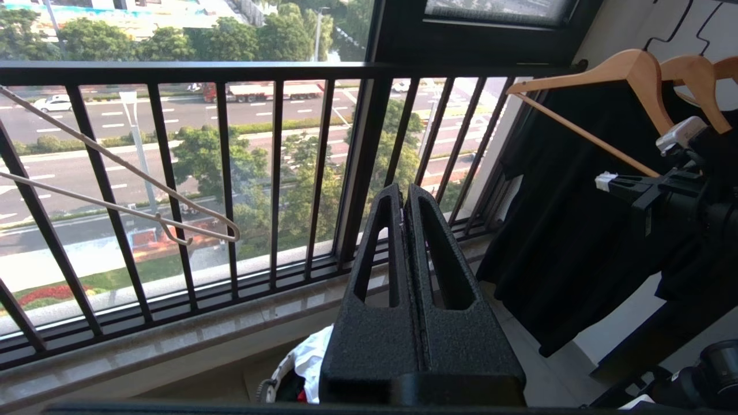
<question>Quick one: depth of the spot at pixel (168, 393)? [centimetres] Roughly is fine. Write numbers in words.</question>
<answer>one hundred six centimetres</answer>
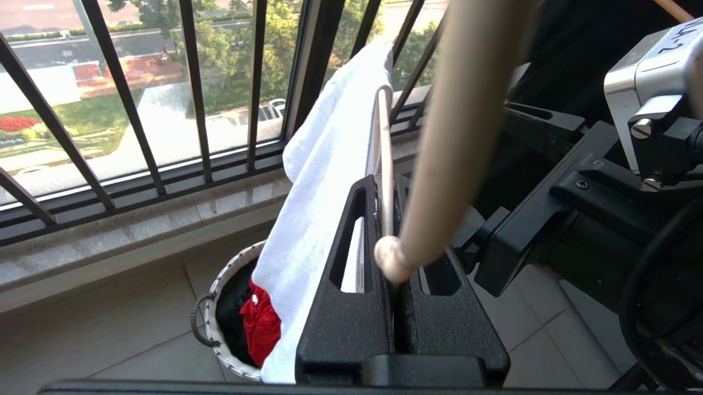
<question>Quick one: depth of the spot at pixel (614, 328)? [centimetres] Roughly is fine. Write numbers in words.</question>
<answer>one hundred fifteen centimetres</answer>
